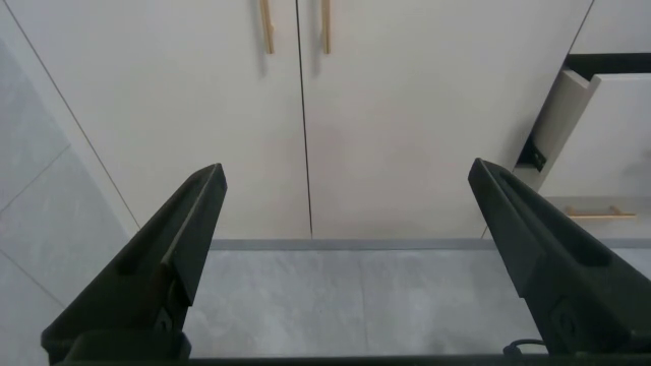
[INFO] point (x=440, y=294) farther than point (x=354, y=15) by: 323 millimeters
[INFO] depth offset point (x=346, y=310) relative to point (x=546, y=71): 250 millimeters
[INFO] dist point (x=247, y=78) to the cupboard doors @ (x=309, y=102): 105 millimeters
